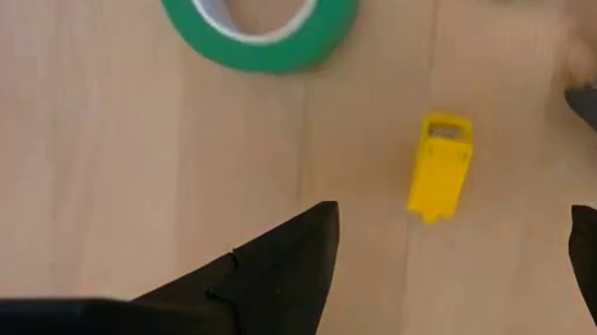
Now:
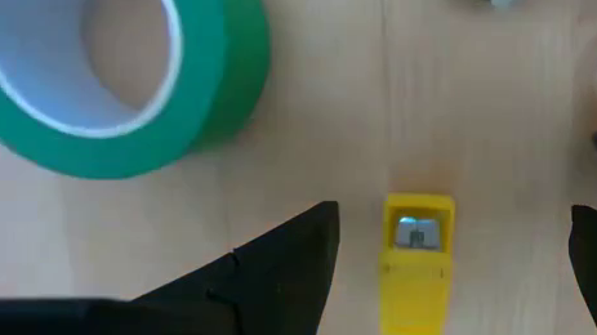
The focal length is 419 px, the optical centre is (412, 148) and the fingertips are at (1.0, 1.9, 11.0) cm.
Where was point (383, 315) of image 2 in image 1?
[416, 190]
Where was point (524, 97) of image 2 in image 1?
[523, 61]
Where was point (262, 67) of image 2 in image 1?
[352, 20]
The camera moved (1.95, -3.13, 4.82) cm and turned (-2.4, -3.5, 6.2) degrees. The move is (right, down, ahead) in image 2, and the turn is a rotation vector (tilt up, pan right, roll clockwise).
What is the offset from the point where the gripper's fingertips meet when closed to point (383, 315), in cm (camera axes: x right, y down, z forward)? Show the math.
Same point in image 1: (416, 190)
Lens distortion: small
With the camera's turn undone = (416, 190) rotated by (2.4, 3.5, -6.2) degrees = (445, 170)
Shift in y = 170 - 315 = -145 px
Pixels from centre = 170 - 148 = 22 px
Depth = (focal length · move down - pixels from centre · move ahead) / shift = (419 · (-3.13) - 22 · 4.82) / (-145) = (-1311.47 - 106.04) / (-145) = -1417.51 / (-145) = 9.8 cm
Right of the camera = (x - centre x) · depth / focal length = (383 - 412) · 9.8 / 419 = -0.7 cm
Down from the camera = (y - centre y) · depth / focal length = (315 - 148) · 9.8 / 419 = 3.9 cm
From the fingertips = (right, down, depth) - fingertips = (-0.7, 3.9, 9.8) - (1.0, 1.9, 11.0) = (-1.7, 2.0, -1.2) cm
Would the fingertips close on that exact spot? maybe
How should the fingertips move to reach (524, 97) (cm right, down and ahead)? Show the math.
Same point in image 1: (523, 61)
Lens distortion: small
With the camera's turn undone = (523, 61) rotated by (2.4, 3.5, -6.2) degrees = (541, 28)
Shift in y = 28 - 97 = -69 px
Pixels from centre = 28 - 148 = -120 px
Depth = (focal length · move down - pixels from centre · move ahead) / shift = (419 · (-3.13) - (-120) · 4.82) / (-69) = (-1311.47 - (-578.4)) / (-69) = -733.07 / (-69) = 10.6 cm
Right of the camera = (x - centre x) · depth / focal length = (524 - 412) · 10.6 / 419 = 2.8 cm
Down from the camera = (y - centre y) · depth / focal length = (97 - 148) · 10.6 / 419 = -1.3 cm
From the fingertips = (right, down, depth) - fingertips = (2.8, -1.3, 10.6) - (1.0, 1.9, 11.0) = (1.8, -3.2, -0.4) cm
Would the fingertips close on that exact spot? no
